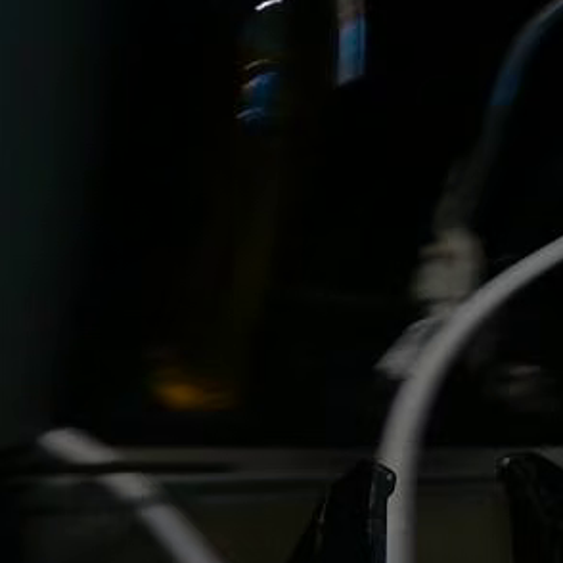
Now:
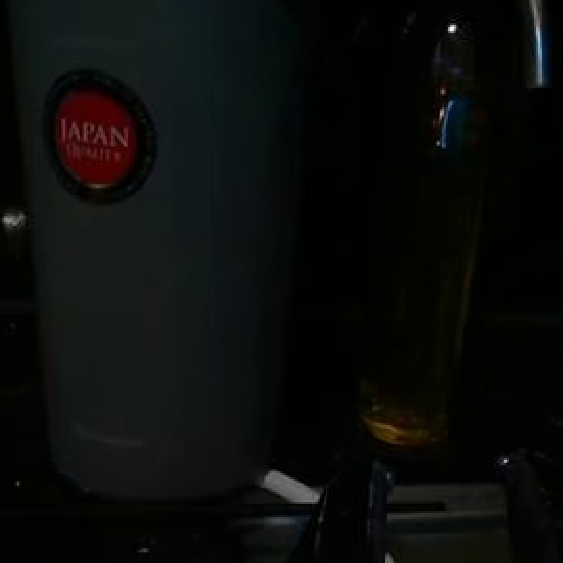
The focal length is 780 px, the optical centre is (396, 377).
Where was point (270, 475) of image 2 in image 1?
[52, 434]
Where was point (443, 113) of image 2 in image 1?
[254, 84]
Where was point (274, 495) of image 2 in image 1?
[50, 454]
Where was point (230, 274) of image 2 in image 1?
[21, 223]
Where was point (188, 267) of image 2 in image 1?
out of view
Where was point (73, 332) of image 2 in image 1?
out of view
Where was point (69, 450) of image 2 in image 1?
out of view
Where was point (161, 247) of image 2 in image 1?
out of view
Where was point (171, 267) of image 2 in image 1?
out of view
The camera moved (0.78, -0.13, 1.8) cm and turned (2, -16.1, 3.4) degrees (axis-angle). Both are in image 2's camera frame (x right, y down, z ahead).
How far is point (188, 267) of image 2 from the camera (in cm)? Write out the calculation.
In image 1: out of view, so can't triangulate
Depth ≈ 31.0 cm
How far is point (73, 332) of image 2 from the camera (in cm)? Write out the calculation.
In image 1: out of view, so can't triangulate
Depth ≈ 32.4 cm
